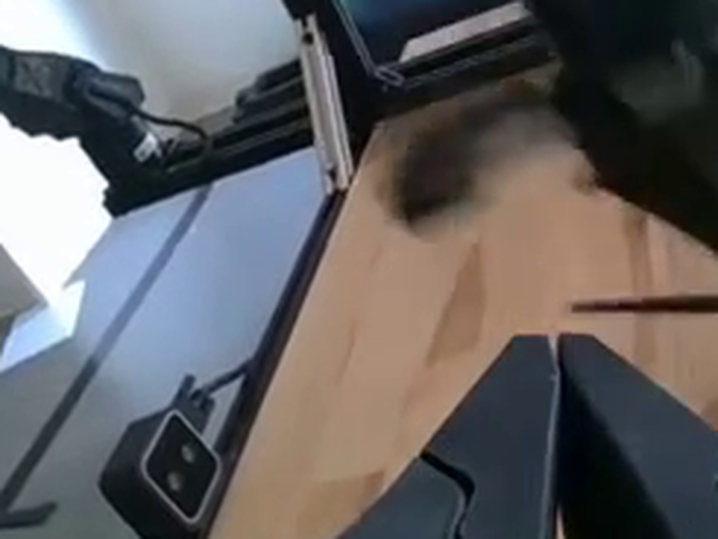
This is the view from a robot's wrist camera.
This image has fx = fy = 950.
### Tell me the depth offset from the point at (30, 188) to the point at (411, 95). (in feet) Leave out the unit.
-8.1

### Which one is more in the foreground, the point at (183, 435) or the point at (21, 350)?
point at (183, 435)

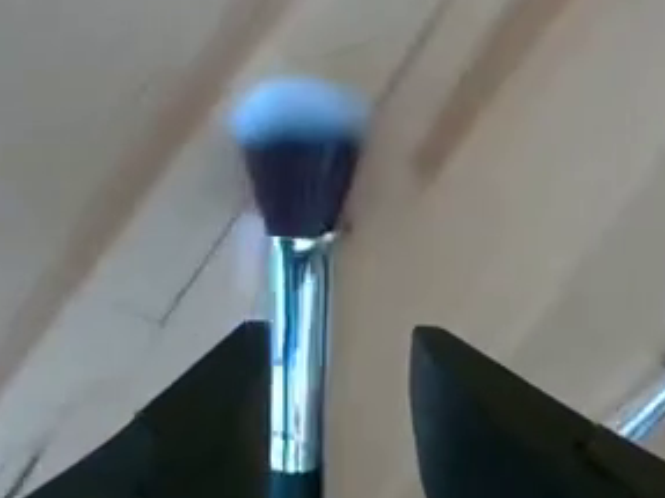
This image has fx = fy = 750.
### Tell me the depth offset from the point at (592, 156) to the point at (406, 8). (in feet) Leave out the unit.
-0.1

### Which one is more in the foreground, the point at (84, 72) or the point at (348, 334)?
point at (84, 72)

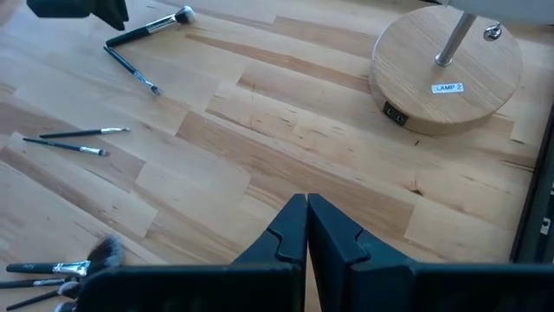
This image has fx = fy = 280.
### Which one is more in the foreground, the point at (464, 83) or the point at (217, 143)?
point at (464, 83)

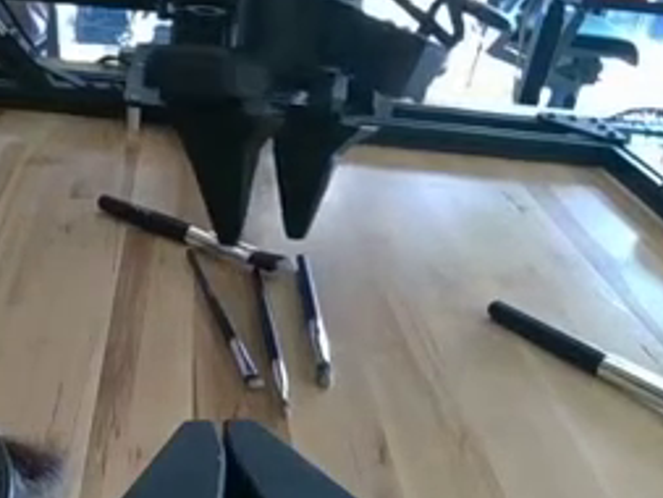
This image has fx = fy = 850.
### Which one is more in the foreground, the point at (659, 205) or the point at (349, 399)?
point at (349, 399)

